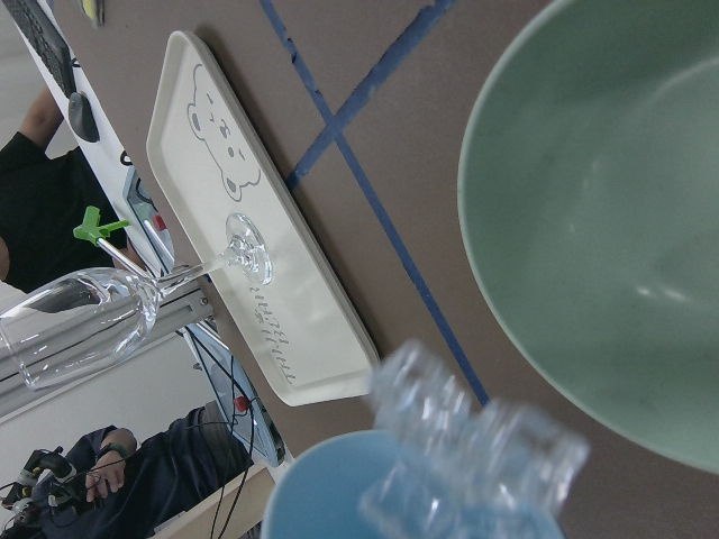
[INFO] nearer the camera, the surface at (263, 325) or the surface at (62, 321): surface at (62, 321)
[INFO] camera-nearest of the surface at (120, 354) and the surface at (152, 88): surface at (120, 354)
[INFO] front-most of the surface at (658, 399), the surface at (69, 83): surface at (658, 399)
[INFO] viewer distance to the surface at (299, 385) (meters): 0.521
